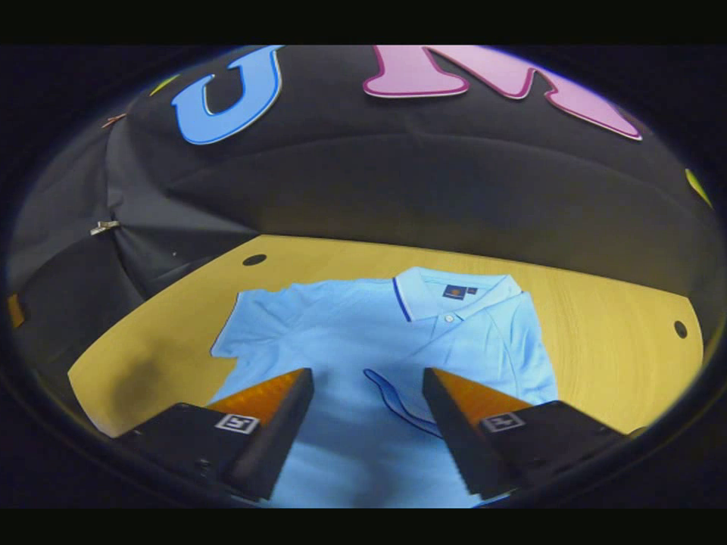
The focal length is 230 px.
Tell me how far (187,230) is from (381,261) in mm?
629

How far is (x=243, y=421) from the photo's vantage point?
63 mm

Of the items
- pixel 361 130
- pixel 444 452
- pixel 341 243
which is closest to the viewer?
pixel 444 452

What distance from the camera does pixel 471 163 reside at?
243 millimetres

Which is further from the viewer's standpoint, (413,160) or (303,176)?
(303,176)

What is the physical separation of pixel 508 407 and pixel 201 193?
28.42 inches

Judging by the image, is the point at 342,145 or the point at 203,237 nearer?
the point at 342,145

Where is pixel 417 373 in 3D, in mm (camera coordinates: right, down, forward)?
(56, 117, 210)

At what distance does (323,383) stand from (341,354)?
0.045 metres

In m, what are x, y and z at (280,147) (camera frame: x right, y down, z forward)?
(-0.147, -0.259, 0.328)

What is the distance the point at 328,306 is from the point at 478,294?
0.720ft

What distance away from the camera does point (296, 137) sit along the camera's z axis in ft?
0.981

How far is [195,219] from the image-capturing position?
0.527m

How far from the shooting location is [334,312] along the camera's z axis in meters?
0.304

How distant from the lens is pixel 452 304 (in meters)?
0.295

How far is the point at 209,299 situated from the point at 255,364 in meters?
0.263

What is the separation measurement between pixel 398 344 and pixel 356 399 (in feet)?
0.291

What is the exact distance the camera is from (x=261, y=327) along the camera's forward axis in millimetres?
289

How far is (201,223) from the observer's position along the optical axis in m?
0.548

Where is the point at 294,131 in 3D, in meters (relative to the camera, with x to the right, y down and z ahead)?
(-0.112, -0.269, 0.288)

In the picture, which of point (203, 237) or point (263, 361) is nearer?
point (263, 361)

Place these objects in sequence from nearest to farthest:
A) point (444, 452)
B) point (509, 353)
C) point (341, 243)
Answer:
point (444, 452)
point (509, 353)
point (341, 243)

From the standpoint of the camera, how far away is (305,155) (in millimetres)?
331
